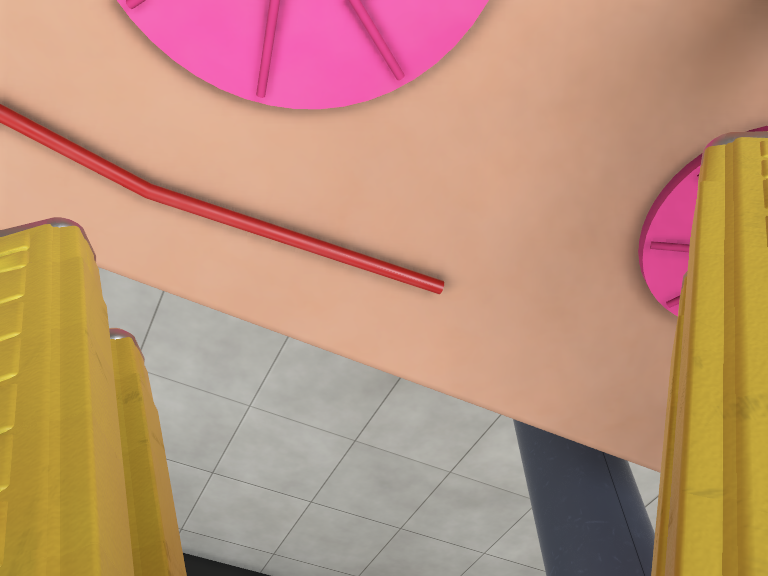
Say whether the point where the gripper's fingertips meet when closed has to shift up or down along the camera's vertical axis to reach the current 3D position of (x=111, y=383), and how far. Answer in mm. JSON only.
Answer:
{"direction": "down", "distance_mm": 21}

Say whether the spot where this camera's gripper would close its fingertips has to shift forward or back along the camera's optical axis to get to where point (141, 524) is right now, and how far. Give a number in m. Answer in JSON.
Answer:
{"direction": "back", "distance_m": 0.036}

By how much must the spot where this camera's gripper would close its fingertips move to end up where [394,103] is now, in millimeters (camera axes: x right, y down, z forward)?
(5, -123, 321)

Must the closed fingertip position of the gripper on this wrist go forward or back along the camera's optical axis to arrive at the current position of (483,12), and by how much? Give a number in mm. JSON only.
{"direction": "forward", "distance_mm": 285}

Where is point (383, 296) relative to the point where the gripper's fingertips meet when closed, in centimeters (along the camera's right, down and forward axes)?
(-0.2, 1.3, 42.1)

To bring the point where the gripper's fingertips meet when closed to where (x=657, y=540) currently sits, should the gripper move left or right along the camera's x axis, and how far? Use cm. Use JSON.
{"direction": "right", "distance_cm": 3.8}

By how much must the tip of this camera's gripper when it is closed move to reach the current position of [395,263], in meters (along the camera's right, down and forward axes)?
(0.007, -0.015, 0.401)

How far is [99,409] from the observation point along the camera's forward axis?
0.10 m

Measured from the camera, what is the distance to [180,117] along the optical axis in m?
0.47

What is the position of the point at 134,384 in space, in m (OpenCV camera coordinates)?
(-0.052, 0.020, 0.139)

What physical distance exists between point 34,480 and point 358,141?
1.394ft

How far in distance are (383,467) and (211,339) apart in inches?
24.69

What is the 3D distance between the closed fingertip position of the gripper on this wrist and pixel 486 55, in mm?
343

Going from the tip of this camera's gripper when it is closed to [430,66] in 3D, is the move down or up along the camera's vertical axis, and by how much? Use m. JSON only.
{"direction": "up", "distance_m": 0.140}

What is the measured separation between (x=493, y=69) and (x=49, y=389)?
0.41m

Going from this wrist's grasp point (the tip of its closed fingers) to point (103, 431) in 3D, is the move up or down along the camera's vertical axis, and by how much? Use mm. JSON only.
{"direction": "down", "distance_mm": 25}

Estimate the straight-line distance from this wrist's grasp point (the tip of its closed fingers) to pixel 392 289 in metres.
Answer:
0.42

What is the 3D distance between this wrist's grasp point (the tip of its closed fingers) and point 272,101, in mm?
340

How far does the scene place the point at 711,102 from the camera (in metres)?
0.47

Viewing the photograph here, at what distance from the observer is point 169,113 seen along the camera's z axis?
471mm
